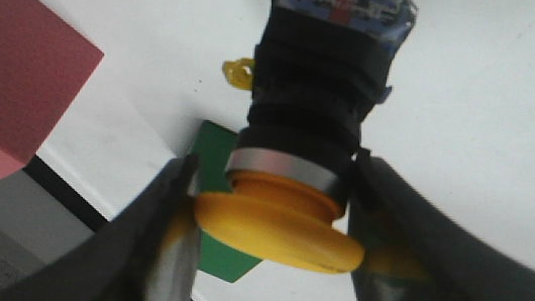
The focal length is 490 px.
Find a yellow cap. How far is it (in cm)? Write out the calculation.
Pixel: (276, 218)
Edge pixels: (197, 198), (353, 238)
Apparent span = sqrt((353 - 197)**2 + (238 - 198)**2) = 161 px
Actual span ~ 3.3 cm
Distance from the camera = focal length * actual span / apparent span = 490 * 3.3 / 161 = 10.0 cm
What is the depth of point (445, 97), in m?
0.182
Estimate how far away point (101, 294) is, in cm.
6.4
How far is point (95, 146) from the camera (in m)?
0.288
